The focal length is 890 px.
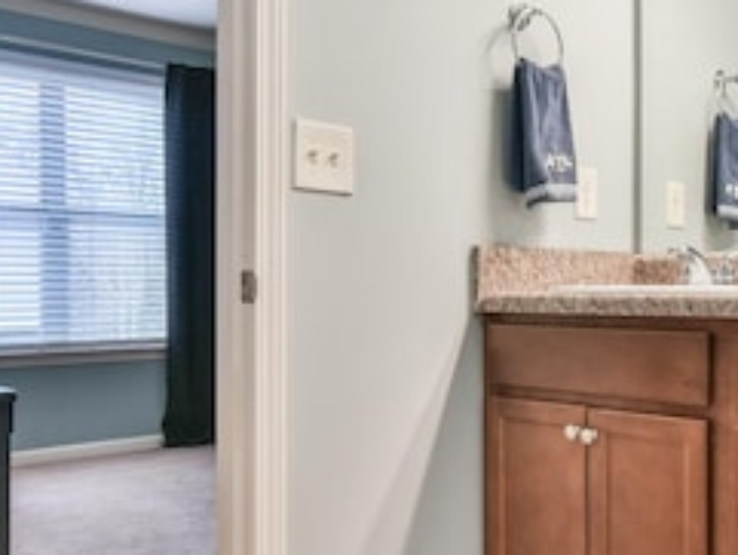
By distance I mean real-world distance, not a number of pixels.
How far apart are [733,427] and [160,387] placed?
4.34m

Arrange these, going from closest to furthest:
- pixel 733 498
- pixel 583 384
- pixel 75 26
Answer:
pixel 733 498 < pixel 583 384 < pixel 75 26

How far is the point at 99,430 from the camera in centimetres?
511

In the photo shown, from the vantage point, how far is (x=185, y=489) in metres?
4.20

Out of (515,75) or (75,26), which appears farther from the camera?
(75,26)

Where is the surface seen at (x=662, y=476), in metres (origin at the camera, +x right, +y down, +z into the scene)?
(0.51, 0.34, 1.45)

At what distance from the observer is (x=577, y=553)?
161 centimetres

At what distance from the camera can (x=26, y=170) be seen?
16.2ft

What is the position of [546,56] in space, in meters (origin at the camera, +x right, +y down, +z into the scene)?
(0.40, -0.49, 1.96)

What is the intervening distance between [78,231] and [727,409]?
430cm

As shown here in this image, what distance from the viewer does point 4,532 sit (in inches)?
87.3

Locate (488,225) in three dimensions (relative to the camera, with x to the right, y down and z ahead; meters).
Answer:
(0.26, -0.11, 1.85)

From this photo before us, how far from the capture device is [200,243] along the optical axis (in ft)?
17.3

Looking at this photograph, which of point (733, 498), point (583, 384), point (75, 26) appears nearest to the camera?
point (733, 498)

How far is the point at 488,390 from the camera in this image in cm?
183

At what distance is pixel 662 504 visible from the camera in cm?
145

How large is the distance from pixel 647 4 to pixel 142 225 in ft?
12.2

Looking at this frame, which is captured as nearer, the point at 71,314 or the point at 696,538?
the point at 696,538

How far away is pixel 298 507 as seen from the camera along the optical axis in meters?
1.58

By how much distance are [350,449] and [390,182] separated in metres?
0.49

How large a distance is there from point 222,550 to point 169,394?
3.74 metres

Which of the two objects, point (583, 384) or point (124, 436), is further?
point (124, 436)

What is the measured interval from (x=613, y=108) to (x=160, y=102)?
3704 millimetres
